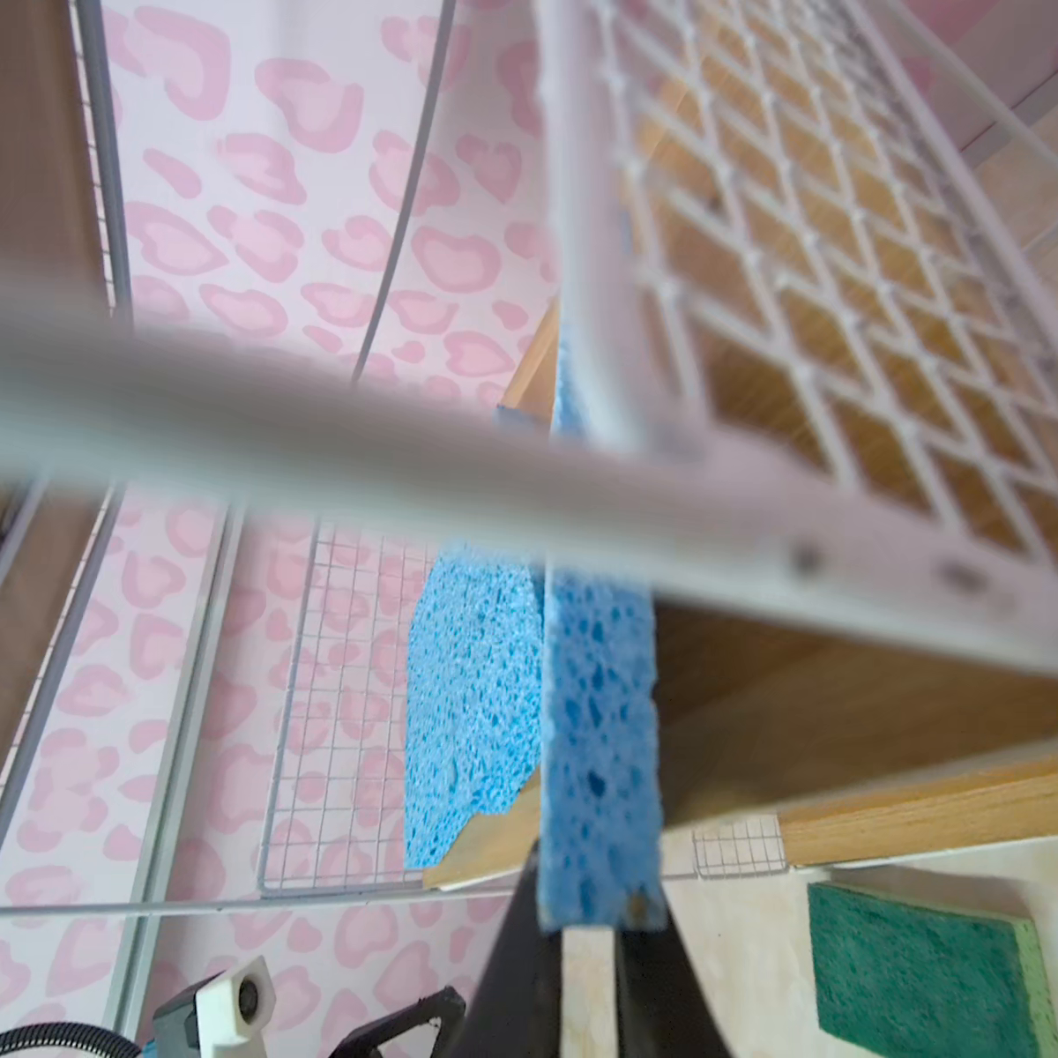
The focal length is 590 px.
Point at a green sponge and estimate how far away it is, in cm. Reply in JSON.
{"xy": [928, 979], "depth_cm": 29.1}
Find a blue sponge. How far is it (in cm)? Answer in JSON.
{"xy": [599, 831], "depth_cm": 7.2}
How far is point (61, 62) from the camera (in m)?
0.164
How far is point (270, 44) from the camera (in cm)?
35.0
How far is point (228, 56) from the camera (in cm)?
35.8
